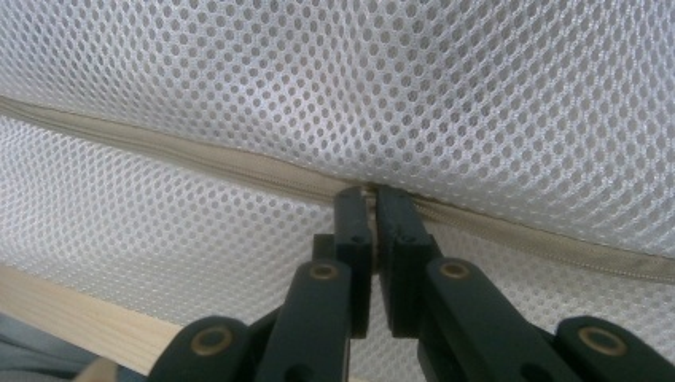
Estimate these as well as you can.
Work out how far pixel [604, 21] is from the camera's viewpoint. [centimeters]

Pixel [604, 21] appears at a camera distance of 10.3 centimeters.

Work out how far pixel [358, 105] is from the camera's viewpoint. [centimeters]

Pixel [358, 105] appears at a camera distance of 11.4 centimeters.

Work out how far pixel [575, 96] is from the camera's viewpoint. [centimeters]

Pixel [575, 96] appears at a camera distance of 10.6 centimeters.

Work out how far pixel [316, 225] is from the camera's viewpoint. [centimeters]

Pixel [316, 225] appears at a camera distance of 11.1 centimeters.

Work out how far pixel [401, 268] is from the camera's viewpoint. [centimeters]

Pixel [401, 268] appears at a camera distance of 7.5 centimeters.

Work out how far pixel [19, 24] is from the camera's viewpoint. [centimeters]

Pixel [19, 24] appears at a camera distance of 13.5 centimeters.

